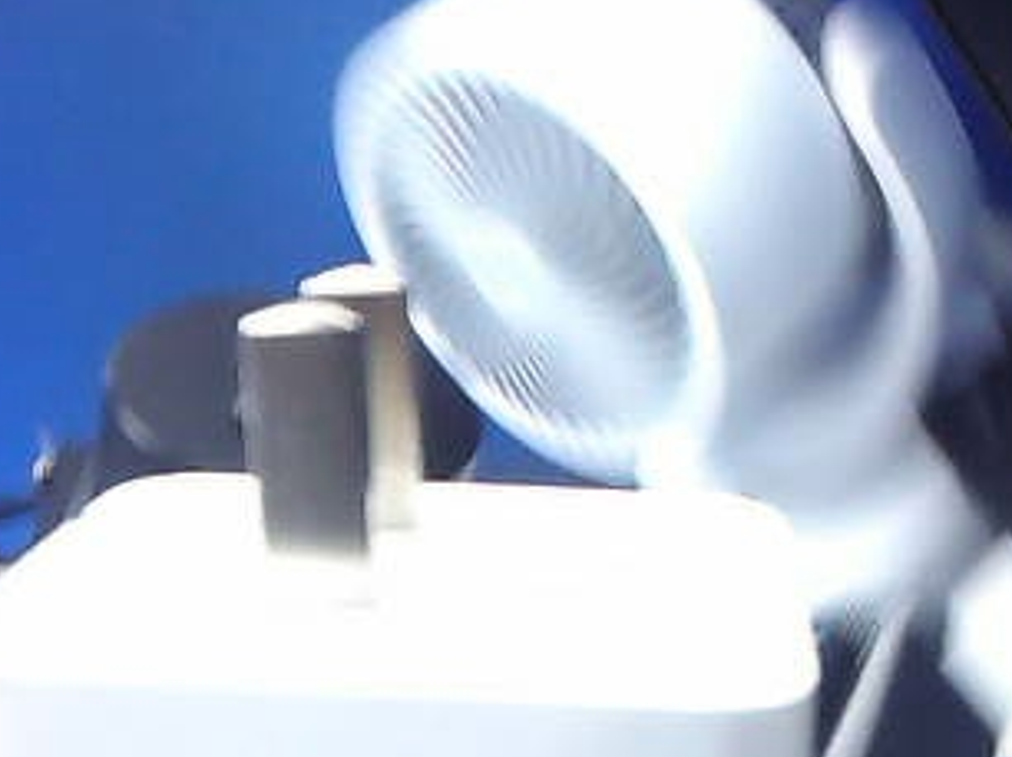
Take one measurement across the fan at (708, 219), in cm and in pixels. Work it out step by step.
True size ≈ 20.7 cm
Edge pixels: (559, 460), (840, 8)
Size in the image = sqrt((840 - 559)^2 + (460 - 8)^2) = 532 px
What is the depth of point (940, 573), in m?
0.59
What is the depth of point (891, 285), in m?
0.62
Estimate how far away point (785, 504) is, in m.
0.65
